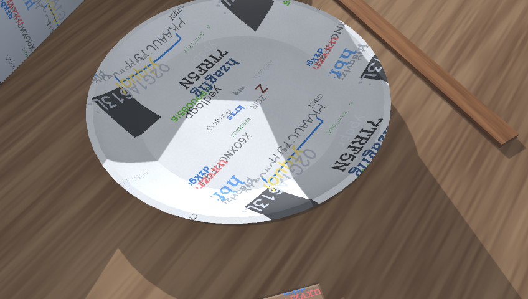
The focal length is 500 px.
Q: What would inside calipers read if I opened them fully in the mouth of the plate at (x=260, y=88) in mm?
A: 142
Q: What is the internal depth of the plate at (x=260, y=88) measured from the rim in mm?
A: 11
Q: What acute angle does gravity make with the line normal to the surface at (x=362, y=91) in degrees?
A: 29
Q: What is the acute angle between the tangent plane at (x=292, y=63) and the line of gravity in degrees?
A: 90
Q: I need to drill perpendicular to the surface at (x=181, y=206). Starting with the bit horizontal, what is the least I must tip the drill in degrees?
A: 54
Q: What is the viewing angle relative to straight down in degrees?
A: 36
